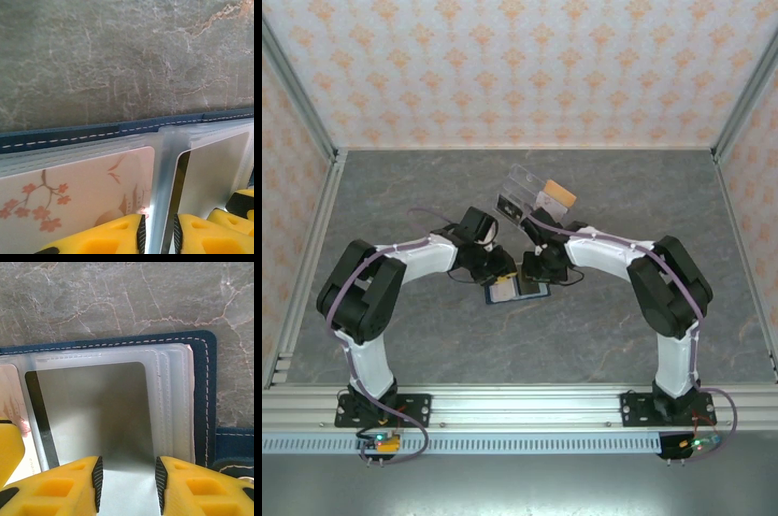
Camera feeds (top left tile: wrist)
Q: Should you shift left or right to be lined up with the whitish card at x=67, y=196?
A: left
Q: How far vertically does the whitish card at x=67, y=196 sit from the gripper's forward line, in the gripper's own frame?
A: up by 2.2 cm
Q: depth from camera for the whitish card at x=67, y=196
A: 7.5 cm
